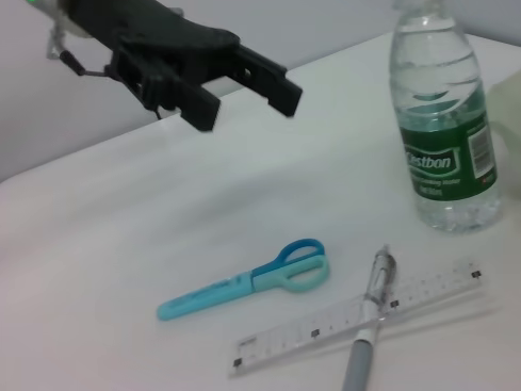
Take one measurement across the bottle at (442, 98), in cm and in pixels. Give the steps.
True span ~ 5.7 cm
Edges: (395, 108), (482, 90)
Apparent span = sqrt((482 - 395)**2 + (108 - 90)**2) = 89 px
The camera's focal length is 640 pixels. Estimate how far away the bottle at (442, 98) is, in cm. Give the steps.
Depth = focal length * true span / apparent span = 640 * 5.7 / 89 = 41.0 cm
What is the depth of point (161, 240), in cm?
54.7
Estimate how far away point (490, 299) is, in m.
0.382
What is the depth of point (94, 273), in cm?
52.5
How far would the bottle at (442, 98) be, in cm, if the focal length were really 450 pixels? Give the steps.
Depth = focal length * true span / apparent span = 450 * 5.7 / 89 = 28.8 cm
